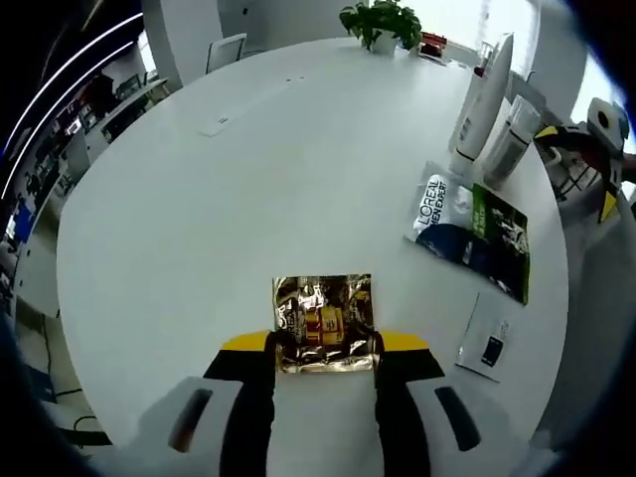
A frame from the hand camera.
<question>How much farther from the viewer is pixel (x=182, y=167) than pixel (x=159, y=283) (cm)? Use a full sentence.</question>
<answer>The offset in depth of pixel (x=182, y=167) relative to pixel (x=159, y=283) is 8.2 centimeters.</answer>
<question>Pixel (x=323, y=361): less than 7 centimeters from camera?</question>
<answer>no</answer>
<question>Please tell me the depth of pixel (x=479, y=189) as seen from the camera. Measure in cm. Use a full sentence.</question>
<answer>The camera depth at pixel (x=479, y=189) is 19.1 centimeters.</answer>
<question>What's nearer the camera in this picture, pixel (x=326, y=306) or pixel (x=270, y=195)? Use a full sentence.</question>
<answer>Measured from the camera, the closer of pixel (x=326, y=306) and pixel (x=270, y=195) is pixel (x=326, y=306).</answer>
<question>What depth does the camera see pixel (x=498, y=286) at (cm)? Use a full sentence.</question>
<answer>Looking through the camera, pixel (x=498, y=286) is about 13.9 centimeters away.</answer>
<question>Please compute the straight-line distance between pixel (x=182, y=167) and pixel (x=270, y=195). Measure in cm. Use a full sentence.</question>
<answer>Between pixel (x=182, y=167) and pixel (x=270, y=195), the distance is 16.2 centimeters.</answer>
<question>Pixel (x=479, y=189) to pixel (x=159, y=283), how far (cm)? Use a full sentence.</question>
<answer>The straight-line distance between pixel (x=479, y=189) and pixel (x=159, y=283) is 35.8 centimeters.</answer>
